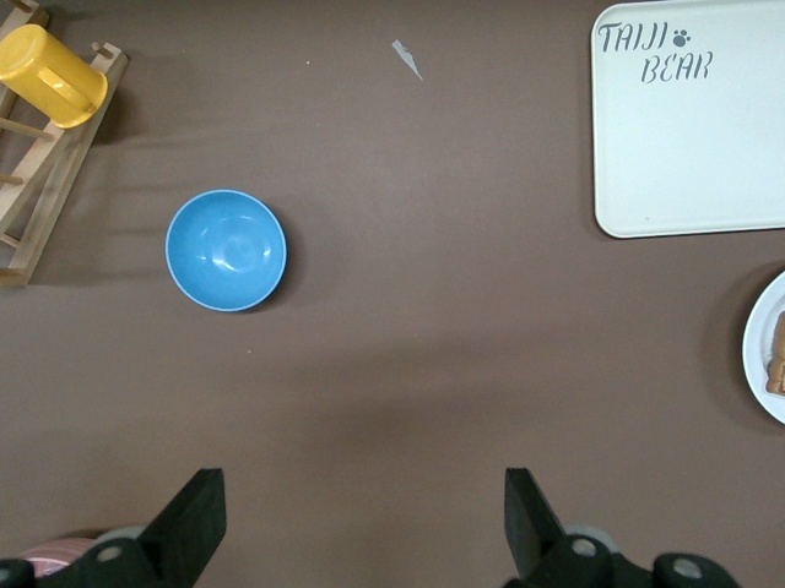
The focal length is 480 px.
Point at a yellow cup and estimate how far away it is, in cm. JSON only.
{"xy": [39, 67], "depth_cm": 44.3}
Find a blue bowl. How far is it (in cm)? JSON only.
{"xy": [225, 238], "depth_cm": 55.8}
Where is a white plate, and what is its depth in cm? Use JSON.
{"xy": [758, 333], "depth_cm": 55.7}
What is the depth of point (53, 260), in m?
0.58
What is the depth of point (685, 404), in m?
0.59
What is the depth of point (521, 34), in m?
0.55
